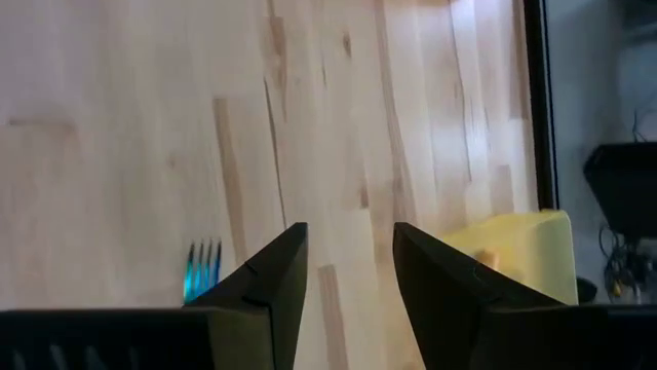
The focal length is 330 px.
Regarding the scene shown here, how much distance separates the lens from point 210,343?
1.42 inches

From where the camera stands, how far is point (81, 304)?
22.2 centimetres

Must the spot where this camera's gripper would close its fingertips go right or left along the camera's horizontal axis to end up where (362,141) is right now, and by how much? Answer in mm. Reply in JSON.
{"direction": "right", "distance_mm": 23}

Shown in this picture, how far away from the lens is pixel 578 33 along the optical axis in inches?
82.35

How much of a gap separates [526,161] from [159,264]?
44.1cm

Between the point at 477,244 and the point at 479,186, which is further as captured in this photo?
the point at 479,186

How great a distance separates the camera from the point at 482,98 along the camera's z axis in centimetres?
39.9

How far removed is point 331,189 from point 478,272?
237mm

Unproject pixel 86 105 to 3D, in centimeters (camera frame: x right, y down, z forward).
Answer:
(-16.0, -5.2, 22.0)

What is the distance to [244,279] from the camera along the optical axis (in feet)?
0.223

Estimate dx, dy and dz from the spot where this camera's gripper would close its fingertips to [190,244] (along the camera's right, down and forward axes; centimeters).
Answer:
(-11.4, 2.7, 14.3)

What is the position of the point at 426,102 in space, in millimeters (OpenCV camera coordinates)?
(106, -88, 358)

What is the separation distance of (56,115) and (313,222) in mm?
199

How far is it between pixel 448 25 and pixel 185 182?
0.322 meters

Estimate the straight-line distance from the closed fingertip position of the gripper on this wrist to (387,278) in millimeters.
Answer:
247

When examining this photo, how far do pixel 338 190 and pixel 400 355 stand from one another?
190 mm

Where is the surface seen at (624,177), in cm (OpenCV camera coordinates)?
(173.7, -4.0, 193.7)

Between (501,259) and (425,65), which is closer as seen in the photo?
(425,65)

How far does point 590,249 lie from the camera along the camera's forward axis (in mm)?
2173

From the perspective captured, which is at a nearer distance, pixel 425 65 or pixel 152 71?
pixel 152 71

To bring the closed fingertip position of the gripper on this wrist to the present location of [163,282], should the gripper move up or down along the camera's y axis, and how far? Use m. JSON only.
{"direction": "down", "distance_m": 0.053}

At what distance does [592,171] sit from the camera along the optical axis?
206.5cm

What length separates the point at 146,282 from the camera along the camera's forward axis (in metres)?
0.239

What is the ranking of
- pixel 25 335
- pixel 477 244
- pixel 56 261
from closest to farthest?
pixel 25 335
pixel 56 261
pixel 477 244

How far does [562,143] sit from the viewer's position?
2.024m

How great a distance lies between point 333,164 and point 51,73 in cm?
21.2

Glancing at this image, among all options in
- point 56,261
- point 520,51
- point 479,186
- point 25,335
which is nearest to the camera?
point 25,335
